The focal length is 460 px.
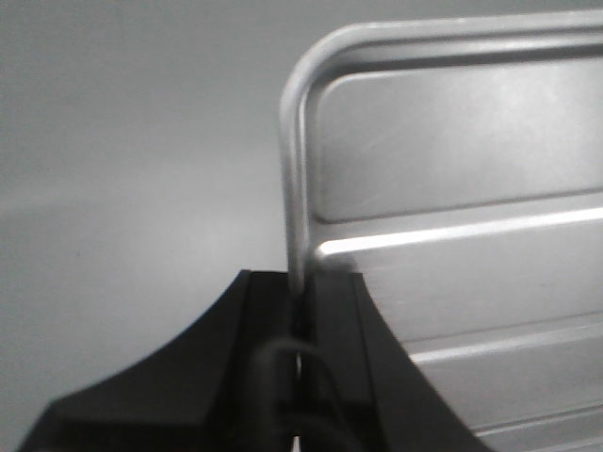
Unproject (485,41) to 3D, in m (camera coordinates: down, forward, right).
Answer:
(-0.040, 0.114, 0.047)

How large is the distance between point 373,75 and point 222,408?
0.082m

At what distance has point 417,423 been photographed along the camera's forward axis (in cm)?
6.3

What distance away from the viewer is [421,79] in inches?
4.63

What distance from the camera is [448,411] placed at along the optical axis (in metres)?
0.066

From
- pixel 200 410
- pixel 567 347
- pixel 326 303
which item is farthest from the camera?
pixel 567 347

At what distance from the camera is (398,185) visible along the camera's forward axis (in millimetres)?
118

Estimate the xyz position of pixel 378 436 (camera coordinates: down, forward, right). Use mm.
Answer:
(31, 63, 12)

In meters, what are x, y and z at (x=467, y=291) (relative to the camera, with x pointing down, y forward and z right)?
(0.024, 0.132, 0.050)

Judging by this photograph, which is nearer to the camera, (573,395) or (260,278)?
(260,278)

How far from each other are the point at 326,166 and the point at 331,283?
0.099ft

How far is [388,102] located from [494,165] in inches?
1.26

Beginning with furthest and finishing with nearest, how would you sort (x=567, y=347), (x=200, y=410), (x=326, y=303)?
(x=567, y=347)
(x=326, y=303)
(x=200, y=410)

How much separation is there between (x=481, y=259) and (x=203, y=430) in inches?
3.80

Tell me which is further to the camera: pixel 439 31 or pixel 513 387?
pixel 513 387

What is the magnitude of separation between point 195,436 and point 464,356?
107mm

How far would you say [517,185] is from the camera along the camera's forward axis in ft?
0.405

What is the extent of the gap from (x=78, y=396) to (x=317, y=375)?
0.128 ft

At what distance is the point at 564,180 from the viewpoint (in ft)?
0.414

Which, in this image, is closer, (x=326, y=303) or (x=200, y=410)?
(x=200, y=410)

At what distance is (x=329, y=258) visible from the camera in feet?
0.396

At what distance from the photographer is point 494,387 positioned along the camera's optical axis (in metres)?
0.147

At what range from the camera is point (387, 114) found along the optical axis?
11.8 cm
